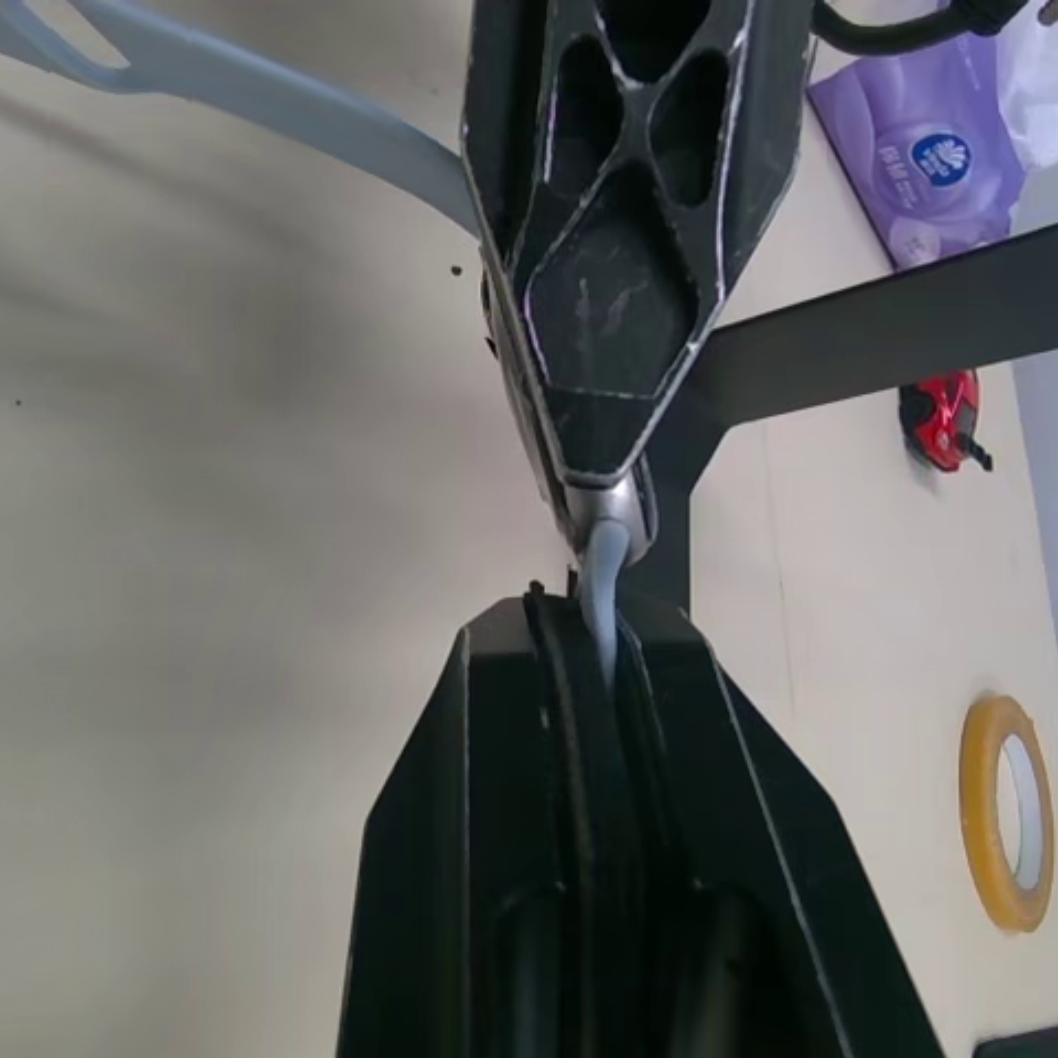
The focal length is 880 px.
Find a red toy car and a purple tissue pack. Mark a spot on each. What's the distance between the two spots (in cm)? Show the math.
Red toy car: pixel (937, 406), depth ≈ 41.6 cm
Purple tissue pack: pixel (918, 131), depth ≈ 39.5 cm
Difference in the image plane ≈ 12.5 cm
Depth difference = 41.6 − 39.5 = 2.1 cm
Distance = √(difference in the image plane² + depth difference²) = √(12.5² + 2.1²) = 12.7 cm
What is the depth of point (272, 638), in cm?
15.1
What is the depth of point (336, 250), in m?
0.176
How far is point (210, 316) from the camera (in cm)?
15.3
